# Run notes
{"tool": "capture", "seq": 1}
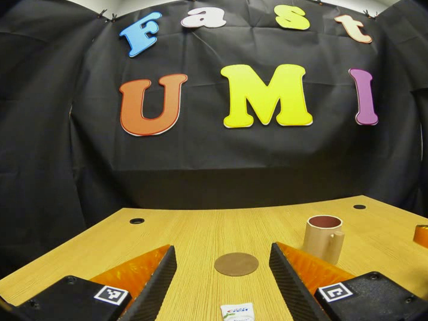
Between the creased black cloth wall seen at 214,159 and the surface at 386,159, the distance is 76.7 centimetres.
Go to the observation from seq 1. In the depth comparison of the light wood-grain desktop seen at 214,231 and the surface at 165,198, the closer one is the light wood-grain desktop seen at 214,231.
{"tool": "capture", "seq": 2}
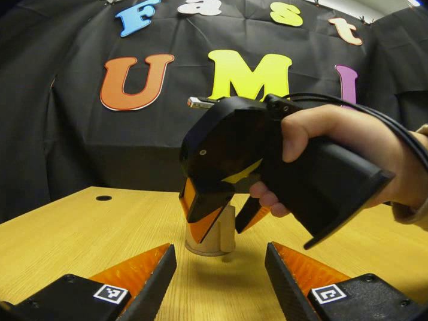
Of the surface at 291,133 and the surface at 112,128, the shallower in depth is the surface at 291,133.
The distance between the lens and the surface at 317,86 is 65.9 centimetres.
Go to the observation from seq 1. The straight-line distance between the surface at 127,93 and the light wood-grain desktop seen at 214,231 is 66.2 centimetres.
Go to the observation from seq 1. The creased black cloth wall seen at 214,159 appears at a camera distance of 66.8 centimetres.
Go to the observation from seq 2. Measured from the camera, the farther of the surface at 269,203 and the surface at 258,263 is the surface at 258,263.
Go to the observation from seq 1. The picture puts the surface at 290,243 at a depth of 36.9 centimetres.
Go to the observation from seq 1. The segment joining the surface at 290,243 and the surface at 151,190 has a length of 51.3 centimetres.
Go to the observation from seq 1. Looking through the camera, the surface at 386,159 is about 59.1 centimetres away.
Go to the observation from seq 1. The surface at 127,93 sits 67.7 centimetres from the camera.
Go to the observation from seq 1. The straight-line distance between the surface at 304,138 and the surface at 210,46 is 57.7 centimetres.
